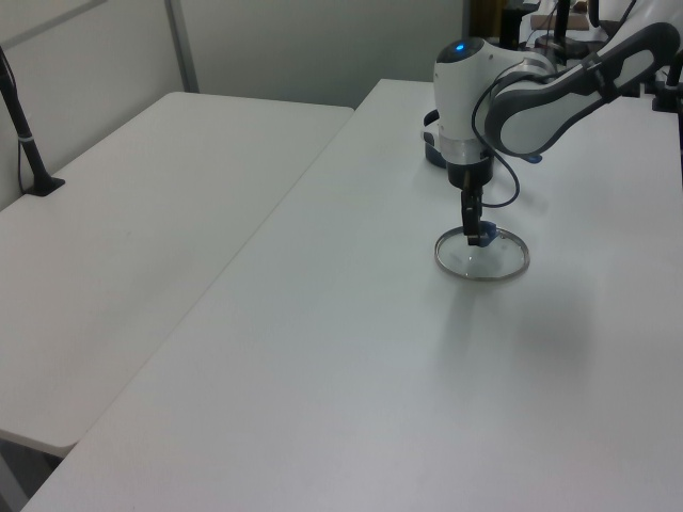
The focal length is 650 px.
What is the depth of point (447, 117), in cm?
98.7
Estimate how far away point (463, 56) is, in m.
0.923
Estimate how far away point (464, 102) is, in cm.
95.6
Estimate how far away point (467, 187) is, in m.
1.066
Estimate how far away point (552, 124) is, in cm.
86.8
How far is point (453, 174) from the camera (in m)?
1.066
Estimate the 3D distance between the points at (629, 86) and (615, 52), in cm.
5.1
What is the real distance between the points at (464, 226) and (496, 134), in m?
0.223
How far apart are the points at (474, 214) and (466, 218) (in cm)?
1.5
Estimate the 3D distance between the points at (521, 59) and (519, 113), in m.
0.120
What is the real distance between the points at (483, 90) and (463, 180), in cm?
16.2
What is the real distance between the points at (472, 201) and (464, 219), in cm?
3.3
